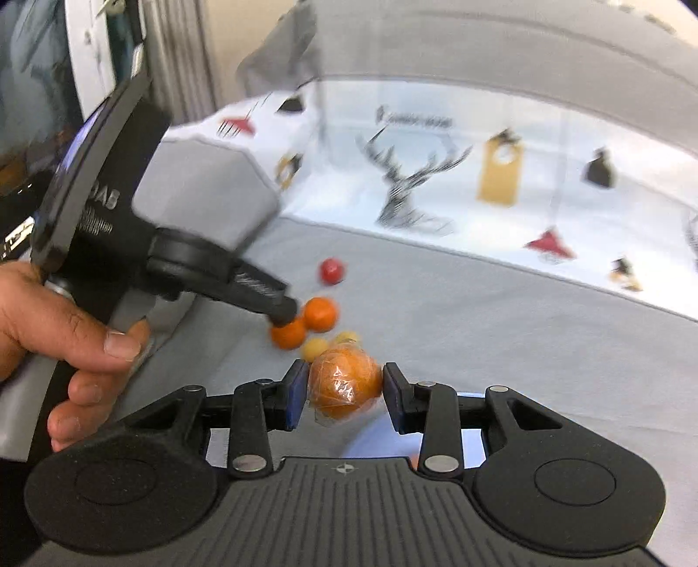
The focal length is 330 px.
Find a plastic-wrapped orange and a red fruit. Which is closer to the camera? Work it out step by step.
Plastic-wrapped orange: at (345, 378), depth ~ 13.7 cm
Red fruit: at (330, 268), depth ~ 40.0 cm
Compare the depths: 13.7 < 40.0
Closer to the camera: plastic-wrapped orange
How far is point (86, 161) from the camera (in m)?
0.083
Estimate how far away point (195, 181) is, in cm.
37.8
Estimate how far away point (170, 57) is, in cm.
61.6
